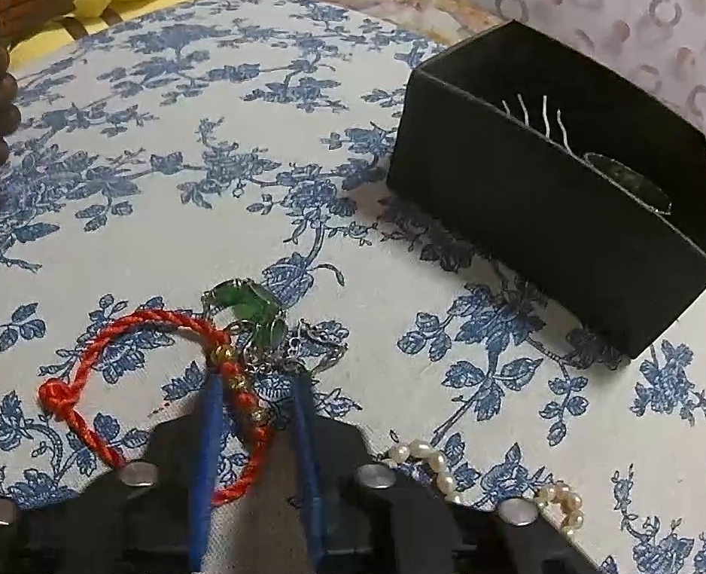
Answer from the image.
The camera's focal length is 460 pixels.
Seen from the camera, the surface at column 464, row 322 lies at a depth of 15.8cm.
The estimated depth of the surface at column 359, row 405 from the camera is 13.3cm.
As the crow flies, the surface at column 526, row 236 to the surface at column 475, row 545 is 11.9cm.
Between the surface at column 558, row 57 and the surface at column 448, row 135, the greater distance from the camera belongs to the surface at column 558, row 57.
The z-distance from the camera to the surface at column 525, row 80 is 23.2cm.
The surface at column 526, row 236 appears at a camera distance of 16.3cm.
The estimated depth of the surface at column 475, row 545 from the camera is 7.0cm.
